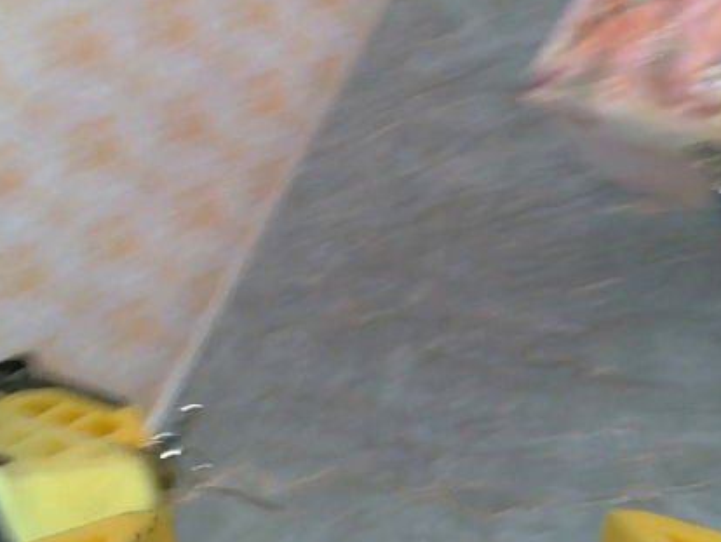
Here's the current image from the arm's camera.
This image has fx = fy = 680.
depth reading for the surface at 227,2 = 0.711 metres.
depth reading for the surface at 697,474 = 0.307 metres.
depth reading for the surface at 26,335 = 0.665 metres.
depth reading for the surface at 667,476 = 0.316 metres.
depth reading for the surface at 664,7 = 0.331 metres.
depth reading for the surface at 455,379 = 0.431 metres.
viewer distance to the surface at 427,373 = 0.449 metres.
